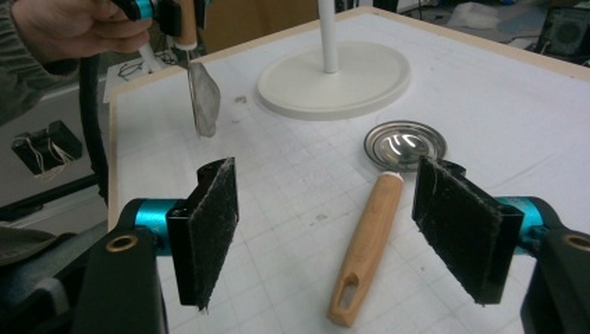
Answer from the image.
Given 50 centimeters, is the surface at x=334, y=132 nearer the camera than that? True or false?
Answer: True
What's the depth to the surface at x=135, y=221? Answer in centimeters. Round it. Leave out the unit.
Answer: 7
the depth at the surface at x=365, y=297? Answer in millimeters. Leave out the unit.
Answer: 185
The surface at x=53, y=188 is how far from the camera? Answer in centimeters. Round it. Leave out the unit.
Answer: 137
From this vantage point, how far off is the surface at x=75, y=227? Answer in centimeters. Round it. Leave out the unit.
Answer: 121
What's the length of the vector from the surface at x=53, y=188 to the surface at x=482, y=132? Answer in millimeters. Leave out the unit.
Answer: 1688
